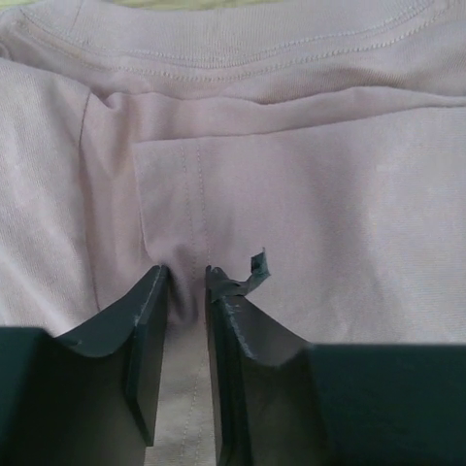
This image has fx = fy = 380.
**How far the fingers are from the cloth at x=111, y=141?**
0.063 meters

